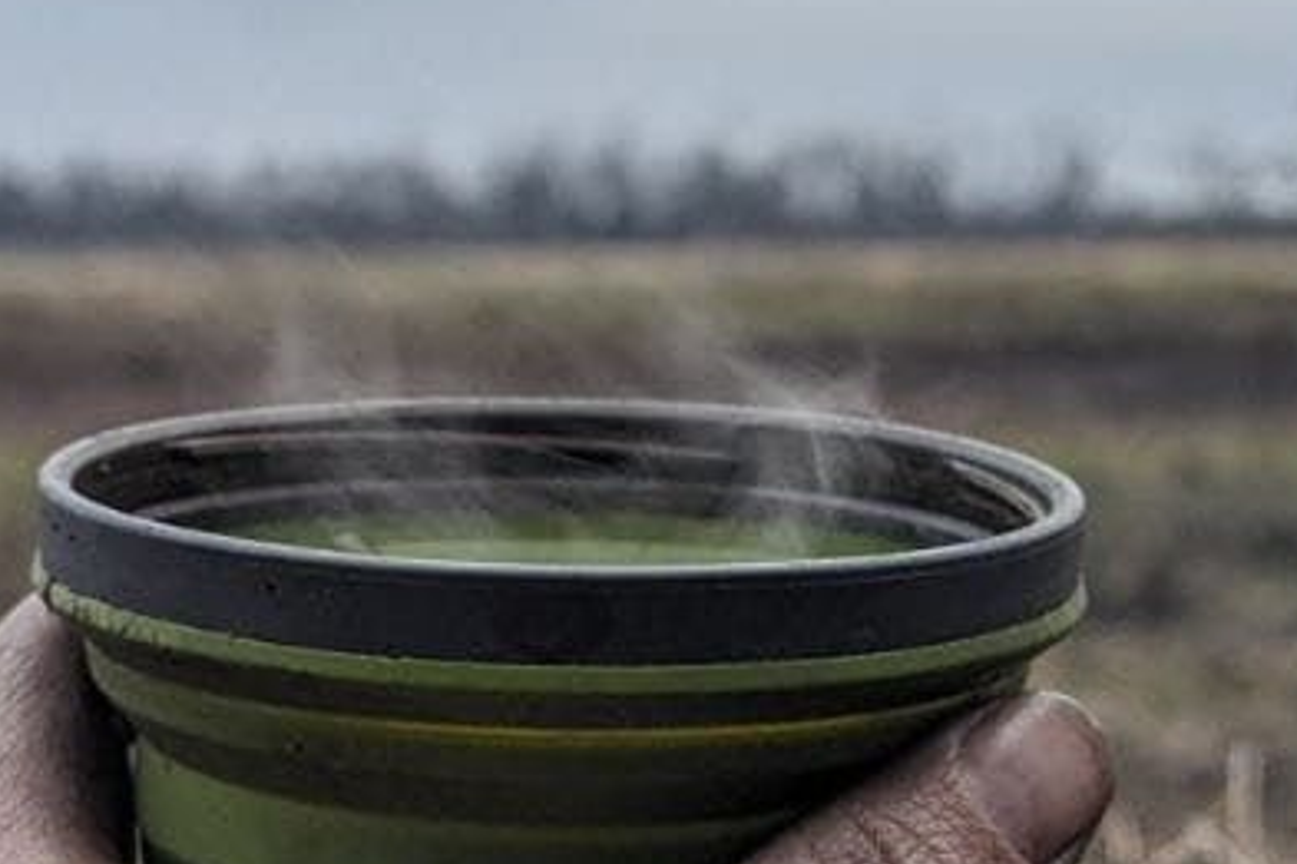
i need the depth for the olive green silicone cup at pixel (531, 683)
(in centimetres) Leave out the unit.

30.3

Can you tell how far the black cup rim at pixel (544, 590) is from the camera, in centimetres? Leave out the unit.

29.9

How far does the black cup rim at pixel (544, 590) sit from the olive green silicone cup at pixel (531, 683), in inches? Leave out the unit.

0.4

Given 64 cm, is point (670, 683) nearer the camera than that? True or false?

True

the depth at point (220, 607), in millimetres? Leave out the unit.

314

